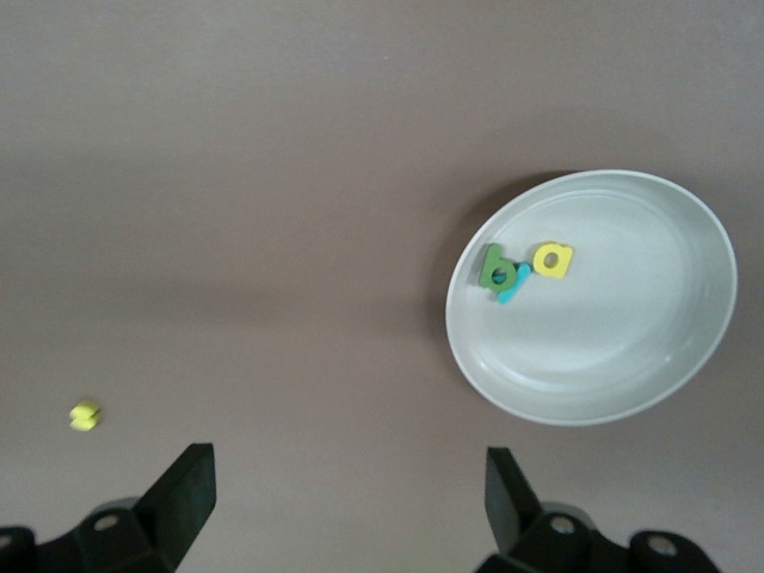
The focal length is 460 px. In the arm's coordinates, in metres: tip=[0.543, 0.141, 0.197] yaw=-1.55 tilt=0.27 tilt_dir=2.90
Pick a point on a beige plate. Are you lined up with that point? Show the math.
Beige plate: pixel (670, 359)
Where the gripper would land: (386, 270)
Gap right in the picture ~ 0.217 m
Gap up in the picture ~ -0.065 m
Picture right, in the arm's axes = (cos(yaw), sin(yaw)) = (cos(-1.55), sin(-1.55)) = (0.021, -1.000)
Picture up, in the arm's axes = (-sin(yaw), cos(yaw)) = (1.000, 0.021)
Move = gap right * picture right + gap up * picture up = 0.217 * (0.021, -1.000) + (-0.065) * (1.000, 0.021) = (-0.060, -0.218) m
Goal = tip + move = (0.543, 0.141) + (-0.060, -0.218) = (0.483, -0.077) m
Length of the move = sqrt((-0.060)**2 + (-0.218)**2) = 0.226 m
Lined up (within 0.02 m)? 0.226 >= 0.02, so no
